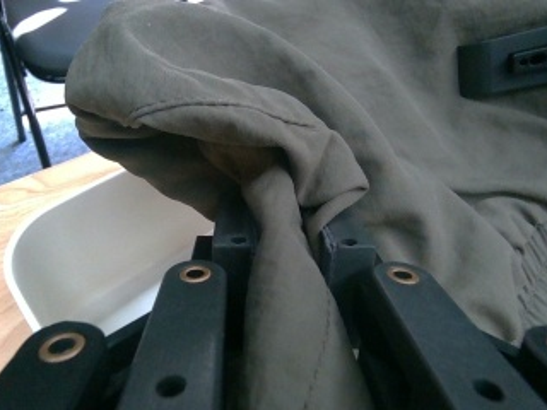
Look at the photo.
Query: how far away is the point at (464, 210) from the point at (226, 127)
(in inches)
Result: approximately 4.3 in
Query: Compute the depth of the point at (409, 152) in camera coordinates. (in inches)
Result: approximately 6.3 in
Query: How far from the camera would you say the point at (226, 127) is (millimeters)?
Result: approximately 83 mm
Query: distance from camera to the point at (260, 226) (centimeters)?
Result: approximately 8.6 cm
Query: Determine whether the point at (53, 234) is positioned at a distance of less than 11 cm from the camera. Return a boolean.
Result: false
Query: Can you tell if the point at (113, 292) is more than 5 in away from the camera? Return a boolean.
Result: true
